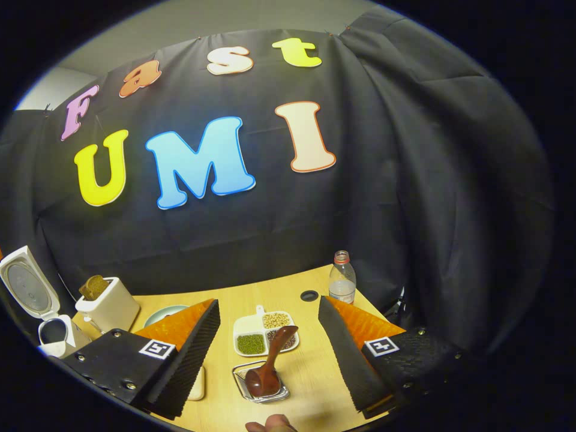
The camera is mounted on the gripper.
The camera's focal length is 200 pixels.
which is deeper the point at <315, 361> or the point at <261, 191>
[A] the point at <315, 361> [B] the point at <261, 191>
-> [B]
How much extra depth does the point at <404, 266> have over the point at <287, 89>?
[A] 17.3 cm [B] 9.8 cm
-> [B]
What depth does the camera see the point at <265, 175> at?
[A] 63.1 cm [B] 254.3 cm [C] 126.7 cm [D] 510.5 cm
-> [A]
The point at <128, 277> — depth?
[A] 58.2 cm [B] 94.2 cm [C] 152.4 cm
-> [A]
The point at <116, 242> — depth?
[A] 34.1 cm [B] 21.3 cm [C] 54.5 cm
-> [C]
